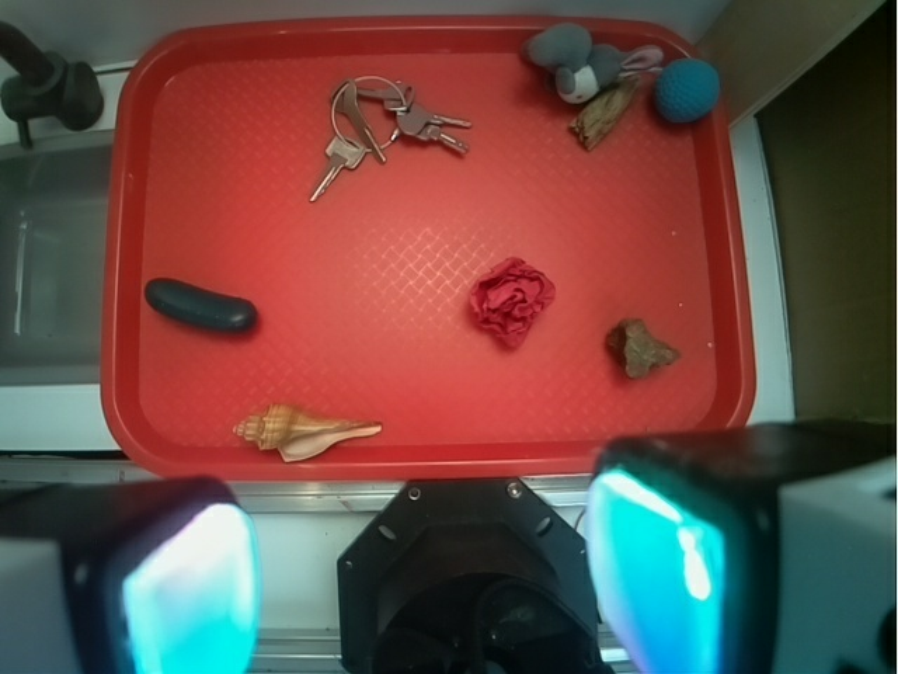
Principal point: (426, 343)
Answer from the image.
Using the camera axes x right, y down, z forward, what are the x, y, z coordinates of the red paper wad in m?
(0.049, -0.024, 0.267)
Estimate where the rock is relative to the camera in 3D, returning x, y, z in m with axes x right, y down, z forward.
(0.125, 0.003, 0.267)
